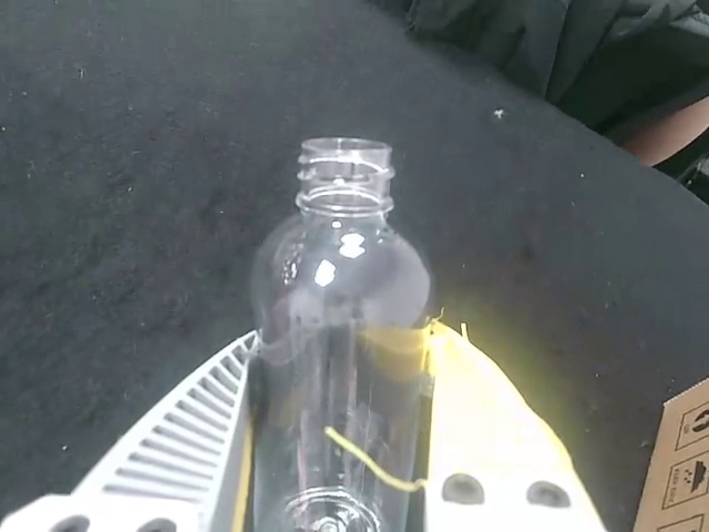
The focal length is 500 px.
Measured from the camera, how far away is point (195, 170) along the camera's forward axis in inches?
10.57

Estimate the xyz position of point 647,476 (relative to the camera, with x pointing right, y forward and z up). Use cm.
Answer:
(13.6, 22.4, -9.6)

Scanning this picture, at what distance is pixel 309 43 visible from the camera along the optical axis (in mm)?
374

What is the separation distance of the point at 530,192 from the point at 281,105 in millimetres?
170

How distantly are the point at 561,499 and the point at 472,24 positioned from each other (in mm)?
395

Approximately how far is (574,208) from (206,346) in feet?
0.817

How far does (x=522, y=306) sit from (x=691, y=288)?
0.127 metres

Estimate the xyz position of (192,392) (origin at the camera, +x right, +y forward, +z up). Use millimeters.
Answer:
(-31, 103, -27)

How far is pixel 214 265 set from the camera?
0.764 ft

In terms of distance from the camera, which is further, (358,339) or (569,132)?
(569,132)

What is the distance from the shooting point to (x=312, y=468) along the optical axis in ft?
0.348

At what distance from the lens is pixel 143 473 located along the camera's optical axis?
8.3 centimetres

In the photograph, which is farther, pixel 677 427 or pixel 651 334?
pixel 651 334

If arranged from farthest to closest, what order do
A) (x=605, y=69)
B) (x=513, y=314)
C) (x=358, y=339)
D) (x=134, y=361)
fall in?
(x=605, y=69)
(x=513, y=314)
(x=134, y=361)
(x=358, y=339)

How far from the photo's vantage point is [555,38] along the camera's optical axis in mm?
387

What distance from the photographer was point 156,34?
0.333 meters

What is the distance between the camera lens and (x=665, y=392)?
256 millimetres
